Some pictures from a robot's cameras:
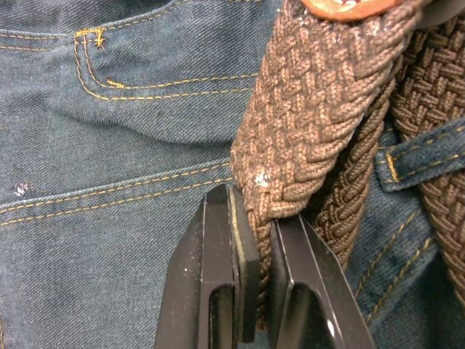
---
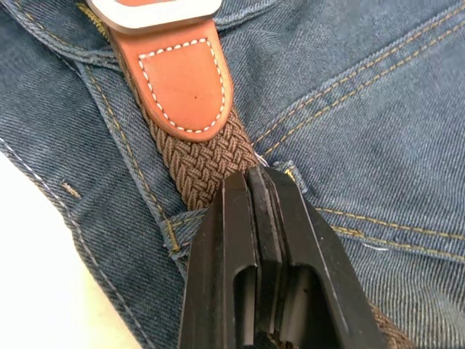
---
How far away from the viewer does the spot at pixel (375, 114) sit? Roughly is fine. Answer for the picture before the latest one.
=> Estimated at 7 centimetres.
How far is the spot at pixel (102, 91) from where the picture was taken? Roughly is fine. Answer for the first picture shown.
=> 12 centimetres.
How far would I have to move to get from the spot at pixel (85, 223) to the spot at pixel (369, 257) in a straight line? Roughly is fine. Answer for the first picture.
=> Around 11 centimetres.
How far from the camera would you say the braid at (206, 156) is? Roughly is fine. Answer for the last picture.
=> Approximately 9 centimetres.
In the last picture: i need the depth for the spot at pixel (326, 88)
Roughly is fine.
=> 11 centimetres or so.
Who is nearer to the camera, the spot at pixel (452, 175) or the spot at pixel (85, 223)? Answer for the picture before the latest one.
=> Should be the spot at pixel (452, 175).
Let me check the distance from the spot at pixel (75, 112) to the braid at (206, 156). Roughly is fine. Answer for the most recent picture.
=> They're about 5 centimetres apart.
